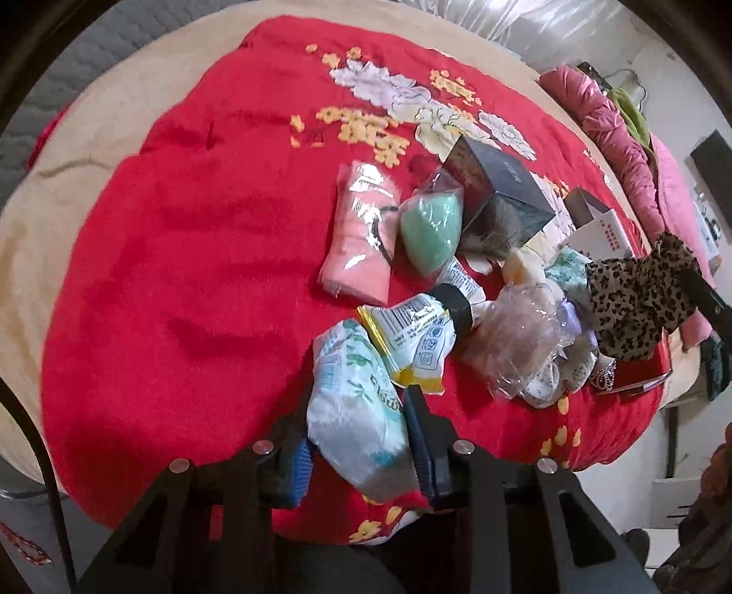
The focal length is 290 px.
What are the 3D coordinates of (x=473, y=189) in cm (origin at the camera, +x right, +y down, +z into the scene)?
(7.9, -8.1, 19.1)

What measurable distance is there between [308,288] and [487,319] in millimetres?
109

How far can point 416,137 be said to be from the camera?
26.5cm

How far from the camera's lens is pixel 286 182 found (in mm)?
186

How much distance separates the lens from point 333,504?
0.391 ft

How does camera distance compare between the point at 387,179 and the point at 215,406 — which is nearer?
the point at 215,406

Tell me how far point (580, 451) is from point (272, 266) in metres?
0.312

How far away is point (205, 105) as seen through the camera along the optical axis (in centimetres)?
19.4

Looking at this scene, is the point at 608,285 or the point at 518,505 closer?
the point at 518,505

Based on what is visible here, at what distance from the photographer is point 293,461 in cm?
7.0

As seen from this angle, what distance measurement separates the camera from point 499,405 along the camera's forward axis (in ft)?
0.554

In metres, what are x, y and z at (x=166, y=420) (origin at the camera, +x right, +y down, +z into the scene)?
(-0.105, 0.062, 0.111)

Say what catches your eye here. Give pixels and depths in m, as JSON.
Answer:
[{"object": "red floral blanket", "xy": [183, 274], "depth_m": 0.143}, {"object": "yellow-edged snack packet", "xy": [414, 339], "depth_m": 0.146}, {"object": "pink wrapped towel", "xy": [363, 233], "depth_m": 0.171}]

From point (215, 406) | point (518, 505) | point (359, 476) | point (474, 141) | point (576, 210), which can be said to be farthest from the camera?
point (576, 210)

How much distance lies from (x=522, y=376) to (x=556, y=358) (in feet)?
0.238

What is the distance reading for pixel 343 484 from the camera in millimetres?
124

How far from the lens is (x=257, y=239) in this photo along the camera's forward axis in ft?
0.542

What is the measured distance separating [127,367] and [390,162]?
0.824 ft
